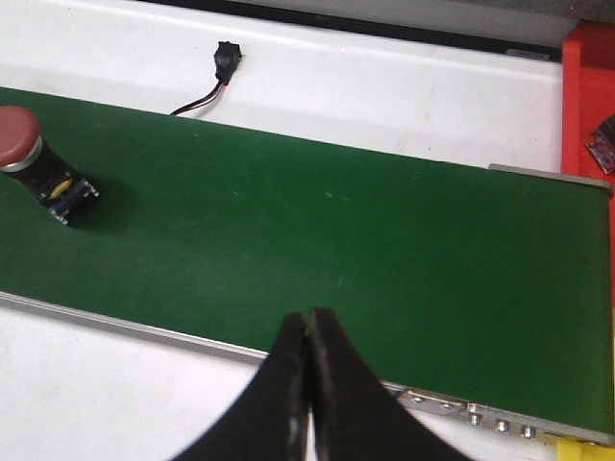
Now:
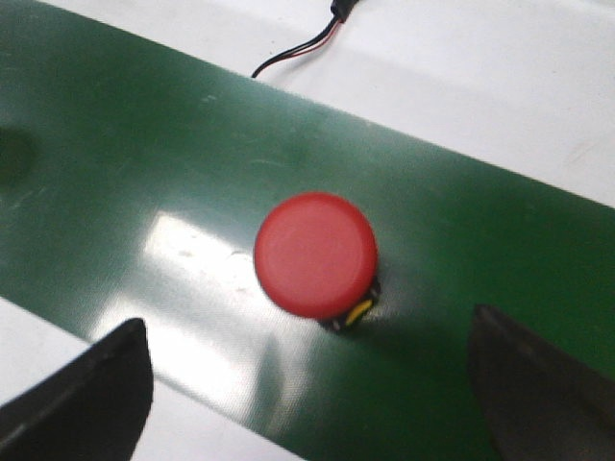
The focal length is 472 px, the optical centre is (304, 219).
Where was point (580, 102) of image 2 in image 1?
[396, 114]
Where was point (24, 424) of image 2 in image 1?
on the gripper
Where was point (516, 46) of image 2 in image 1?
[348, 85]
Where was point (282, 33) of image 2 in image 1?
[183, 96]
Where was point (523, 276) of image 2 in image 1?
[357, 205]
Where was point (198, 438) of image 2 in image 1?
[149, 399]
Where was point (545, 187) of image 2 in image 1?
[362, 151]
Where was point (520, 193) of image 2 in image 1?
[347, 157]
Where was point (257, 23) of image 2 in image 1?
[162, 92]
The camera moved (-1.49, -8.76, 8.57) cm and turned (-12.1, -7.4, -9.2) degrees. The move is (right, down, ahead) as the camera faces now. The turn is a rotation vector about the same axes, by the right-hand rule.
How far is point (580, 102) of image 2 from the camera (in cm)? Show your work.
Same point in image 1: (396, 114)
Lens distortion: small
Without the rotation = (396, 114) rotated by (12.1, 7.4, 9.2) degrees = (497, 20)
Disparity in x = 497 - 580 = -83 px
Pixels from centre = 497 - 304 = 193 px
Depth = (focal length * move right - pixels from centre * move ahead) / disparity = (472 * (-1.49) - 193 * 8.57) / (-83) = (-703.28 - 1654.01) / (-83) = -2357.29 / (-83) = 28.4 cm
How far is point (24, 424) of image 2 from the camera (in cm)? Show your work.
Same point in image 1: it moves with the camera, so can't triangulate
Depth ≈ 7.2 cm
